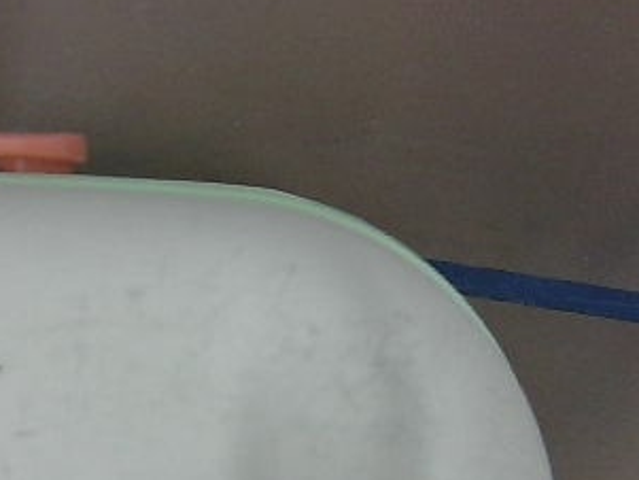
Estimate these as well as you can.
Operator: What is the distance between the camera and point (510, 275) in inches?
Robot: Approximately 13.0 inches
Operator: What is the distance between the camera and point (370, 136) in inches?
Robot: Approximately 12.8 inches
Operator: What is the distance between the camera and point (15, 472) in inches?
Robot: Approximately 5.4 inches
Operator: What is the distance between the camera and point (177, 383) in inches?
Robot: Approximately 5.5 inches
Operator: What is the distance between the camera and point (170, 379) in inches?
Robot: Approximately 5.5 inches
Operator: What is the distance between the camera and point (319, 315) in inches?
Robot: Approximately 5.6 inches
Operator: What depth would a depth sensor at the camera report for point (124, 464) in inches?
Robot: Approximately 5.5 inches
